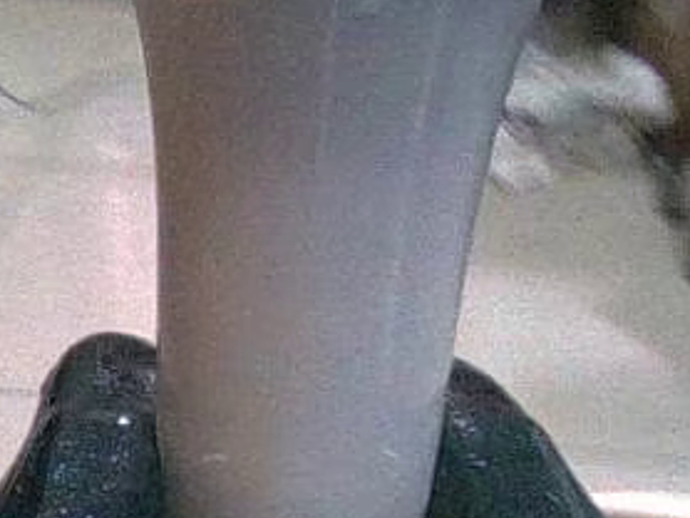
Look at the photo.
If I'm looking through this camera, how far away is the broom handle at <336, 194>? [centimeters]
Around 5.8 centimeters.
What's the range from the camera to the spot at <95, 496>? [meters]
Looks like 0.064 meters.
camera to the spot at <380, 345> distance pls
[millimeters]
63 millimeters.
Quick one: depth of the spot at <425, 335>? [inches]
Close to 2.6 inches.
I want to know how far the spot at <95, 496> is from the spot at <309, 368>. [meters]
Just about 0.017 meters.
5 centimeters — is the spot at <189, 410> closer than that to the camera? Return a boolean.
false
